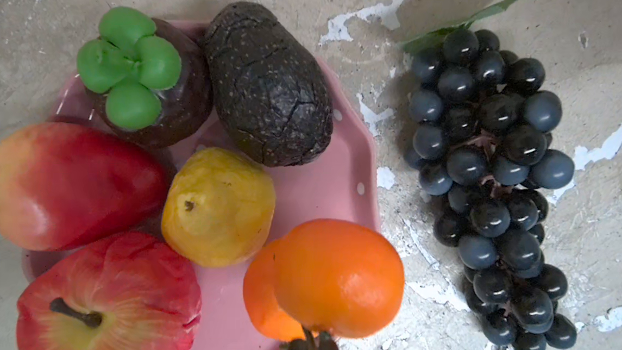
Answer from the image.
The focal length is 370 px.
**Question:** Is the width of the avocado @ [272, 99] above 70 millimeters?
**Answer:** no

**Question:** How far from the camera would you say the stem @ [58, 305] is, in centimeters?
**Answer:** Somewhere near 13.9 centimeters.

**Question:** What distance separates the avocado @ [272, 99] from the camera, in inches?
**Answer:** The avocado @ [272, 99] sits about 6.3 inches away.

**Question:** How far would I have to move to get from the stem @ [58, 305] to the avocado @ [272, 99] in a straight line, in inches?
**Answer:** 4.4 inches or so.

